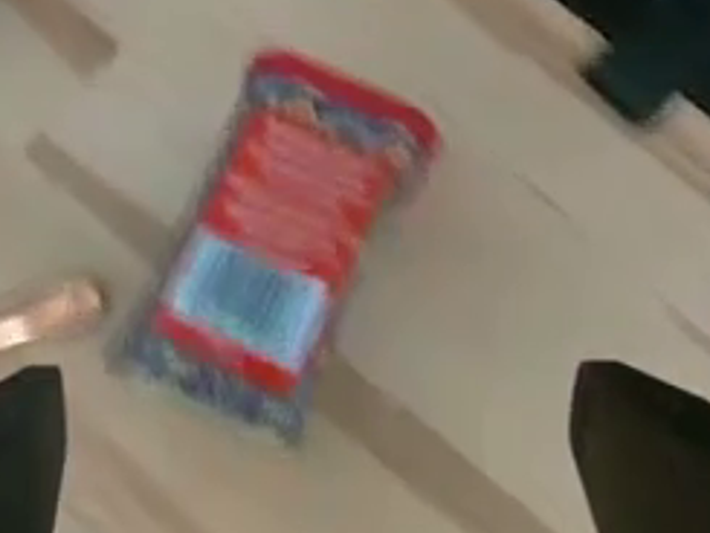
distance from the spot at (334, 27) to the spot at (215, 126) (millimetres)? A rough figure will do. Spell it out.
forty-eight millimetres
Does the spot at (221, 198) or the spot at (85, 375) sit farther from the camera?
the spot at (85, 375)
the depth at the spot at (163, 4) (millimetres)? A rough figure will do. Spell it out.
two hundred seventy-eight millimetres
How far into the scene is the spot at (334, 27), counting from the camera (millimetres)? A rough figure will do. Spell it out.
two hundred eighty-three millimetres
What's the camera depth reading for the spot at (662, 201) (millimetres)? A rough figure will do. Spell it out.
two hundred eighty-four millimetres
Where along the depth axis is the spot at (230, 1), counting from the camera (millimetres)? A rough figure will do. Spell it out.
two hundred eighty-one millimetres
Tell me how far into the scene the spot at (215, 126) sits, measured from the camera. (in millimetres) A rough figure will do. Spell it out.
two hundred seventy-two millimetres
